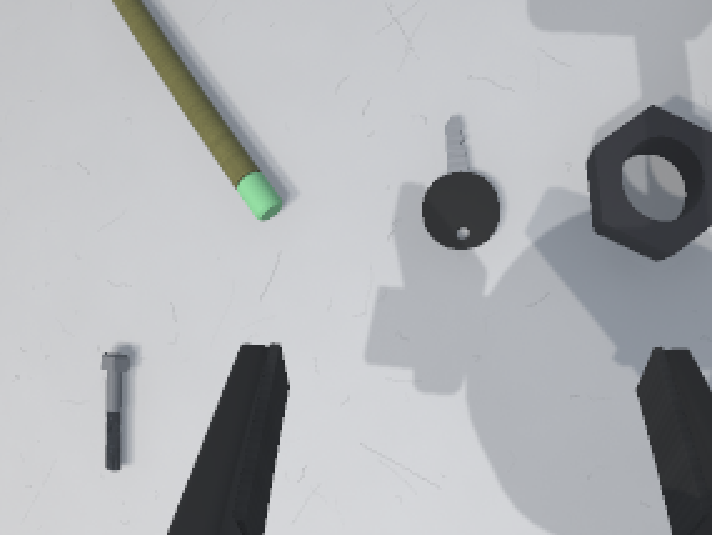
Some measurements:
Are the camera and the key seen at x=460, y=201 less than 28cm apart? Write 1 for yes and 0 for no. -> 1
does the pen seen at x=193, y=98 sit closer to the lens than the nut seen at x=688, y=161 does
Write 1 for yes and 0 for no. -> 0
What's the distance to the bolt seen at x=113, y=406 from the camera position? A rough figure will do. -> 21cm.
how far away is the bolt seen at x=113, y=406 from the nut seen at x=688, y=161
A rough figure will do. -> 21cm.
